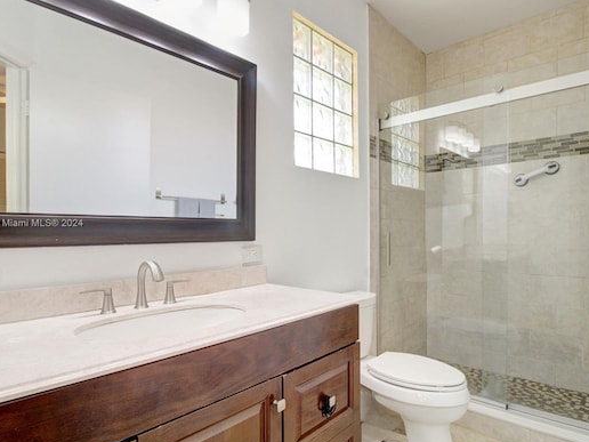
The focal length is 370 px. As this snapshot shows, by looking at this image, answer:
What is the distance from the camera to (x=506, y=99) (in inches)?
88.2

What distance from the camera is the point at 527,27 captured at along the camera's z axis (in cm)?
253

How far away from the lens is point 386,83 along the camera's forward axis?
2521 mm

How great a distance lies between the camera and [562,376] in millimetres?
2237

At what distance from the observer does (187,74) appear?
4.51 feet

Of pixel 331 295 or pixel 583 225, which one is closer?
pixel 331 295

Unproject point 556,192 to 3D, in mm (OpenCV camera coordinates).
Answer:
(1685, -183, 2324)

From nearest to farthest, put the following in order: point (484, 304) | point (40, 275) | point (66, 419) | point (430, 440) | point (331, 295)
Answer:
1. point (66, 419)
2. point (40, 275)
3. point (331, 295)
4. point (430, 440)
5. point (484, 304)

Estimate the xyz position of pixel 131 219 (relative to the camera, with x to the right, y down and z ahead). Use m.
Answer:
(-0.52, 0.00, 1.19)

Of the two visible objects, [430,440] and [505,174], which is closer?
[430,440]

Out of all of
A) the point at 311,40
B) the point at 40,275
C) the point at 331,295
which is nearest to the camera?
the point at 40,275

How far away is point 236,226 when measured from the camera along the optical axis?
4.89ft

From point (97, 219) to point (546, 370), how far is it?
8.70 feet

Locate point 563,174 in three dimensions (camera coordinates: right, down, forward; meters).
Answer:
(1.71, -0.30, 2.30)

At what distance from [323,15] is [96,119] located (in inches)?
56.3

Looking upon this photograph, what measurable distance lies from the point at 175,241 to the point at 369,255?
135cm

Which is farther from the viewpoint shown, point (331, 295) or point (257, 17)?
point (257, 17)

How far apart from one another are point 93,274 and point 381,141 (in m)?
1.90

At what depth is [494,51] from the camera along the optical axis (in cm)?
268

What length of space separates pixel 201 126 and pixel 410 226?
5.54ft

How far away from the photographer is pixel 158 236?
125 cm

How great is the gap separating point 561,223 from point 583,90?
80 cm

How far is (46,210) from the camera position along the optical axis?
1023 mm
